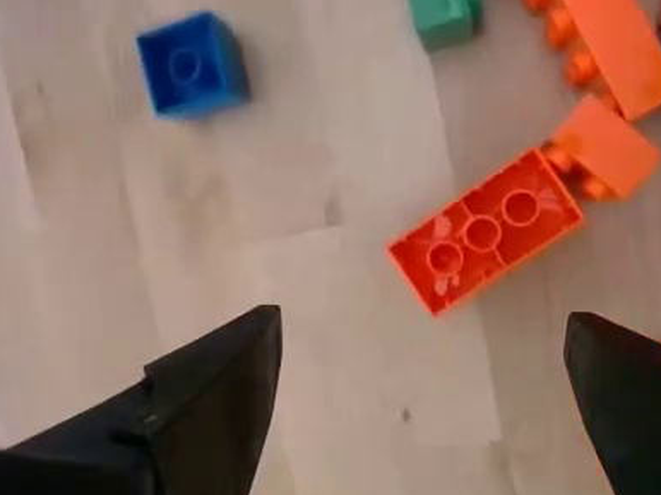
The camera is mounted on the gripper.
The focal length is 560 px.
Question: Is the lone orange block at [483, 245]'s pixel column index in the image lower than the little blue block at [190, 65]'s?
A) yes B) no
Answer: B

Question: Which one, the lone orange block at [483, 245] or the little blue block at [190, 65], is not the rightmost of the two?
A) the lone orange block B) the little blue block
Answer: B

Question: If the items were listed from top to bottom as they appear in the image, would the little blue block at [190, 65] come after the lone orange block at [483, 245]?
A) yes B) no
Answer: B

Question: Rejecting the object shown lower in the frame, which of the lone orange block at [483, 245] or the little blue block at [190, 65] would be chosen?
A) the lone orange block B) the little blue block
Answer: B

